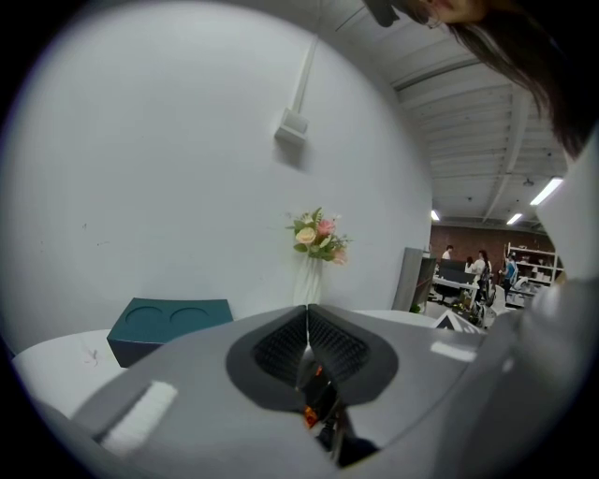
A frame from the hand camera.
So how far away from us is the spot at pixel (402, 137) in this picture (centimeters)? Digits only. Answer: 80.5
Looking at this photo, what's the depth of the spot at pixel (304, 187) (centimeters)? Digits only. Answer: 41.5
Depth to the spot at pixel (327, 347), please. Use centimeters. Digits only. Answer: 8.0
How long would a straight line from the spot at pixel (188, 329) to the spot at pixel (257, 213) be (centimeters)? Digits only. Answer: 29.6
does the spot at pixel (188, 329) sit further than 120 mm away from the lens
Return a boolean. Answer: True
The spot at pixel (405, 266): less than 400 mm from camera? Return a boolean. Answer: False
